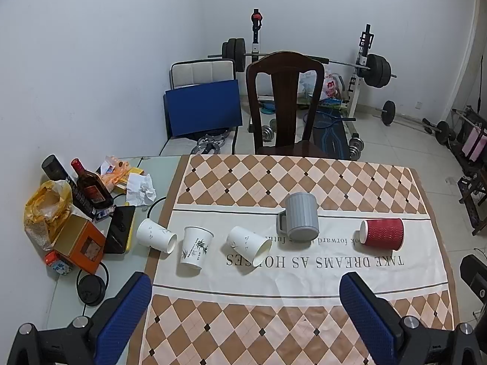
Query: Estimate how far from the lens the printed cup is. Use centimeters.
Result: 50.4 centimetres.
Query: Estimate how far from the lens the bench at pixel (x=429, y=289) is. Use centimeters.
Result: 44.7 centimetres.
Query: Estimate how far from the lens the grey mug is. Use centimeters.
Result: 52.1 centimetres.
